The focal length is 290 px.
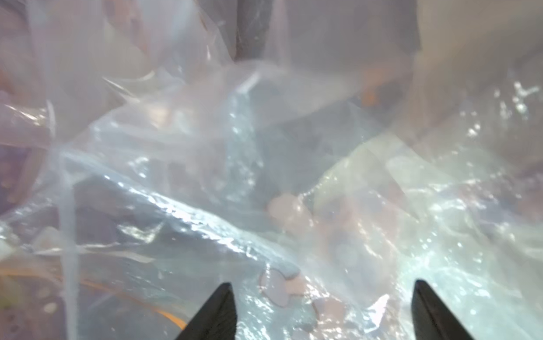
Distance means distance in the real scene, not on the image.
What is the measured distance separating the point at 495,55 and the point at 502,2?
0.056 ft

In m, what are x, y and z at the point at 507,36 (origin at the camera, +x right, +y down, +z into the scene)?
(0.084, -0.044, 0.088)

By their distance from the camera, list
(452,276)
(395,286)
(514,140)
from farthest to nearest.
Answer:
(395,286)
(452,276)
(514,140)

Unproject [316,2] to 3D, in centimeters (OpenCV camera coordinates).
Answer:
(2.2, -7.8, 13.8)

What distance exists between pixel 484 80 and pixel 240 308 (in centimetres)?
20.5

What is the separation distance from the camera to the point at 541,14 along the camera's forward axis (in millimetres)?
80

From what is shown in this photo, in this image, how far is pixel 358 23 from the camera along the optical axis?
0.411 feet

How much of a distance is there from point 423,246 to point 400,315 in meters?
0.039

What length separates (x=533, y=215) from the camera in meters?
0.097

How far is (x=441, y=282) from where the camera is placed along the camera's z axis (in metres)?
0.129

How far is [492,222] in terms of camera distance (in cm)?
10.8

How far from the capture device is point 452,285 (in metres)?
0.126

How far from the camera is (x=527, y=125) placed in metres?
0.091

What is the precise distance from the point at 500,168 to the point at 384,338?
103 millimetres

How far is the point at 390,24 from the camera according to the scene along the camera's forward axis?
116 millimetres

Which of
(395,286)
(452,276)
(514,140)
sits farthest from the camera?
(395,286)

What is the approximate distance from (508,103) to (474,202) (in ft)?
0.128

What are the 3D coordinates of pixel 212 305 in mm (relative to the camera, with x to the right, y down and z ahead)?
(-16, 35, 92)

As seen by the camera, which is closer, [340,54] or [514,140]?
[514,140]

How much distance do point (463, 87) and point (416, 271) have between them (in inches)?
3.23

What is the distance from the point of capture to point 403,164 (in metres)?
0.128

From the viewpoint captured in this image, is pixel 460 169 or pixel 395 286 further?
pixel 395 286
